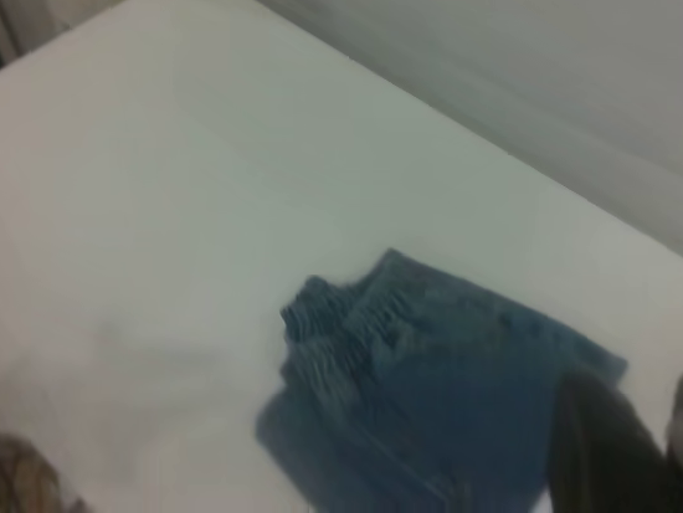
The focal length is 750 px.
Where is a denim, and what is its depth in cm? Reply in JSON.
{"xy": [414, 406], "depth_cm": 66.5}
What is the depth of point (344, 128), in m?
0.919
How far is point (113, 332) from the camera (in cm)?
74.3
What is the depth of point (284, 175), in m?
0.870
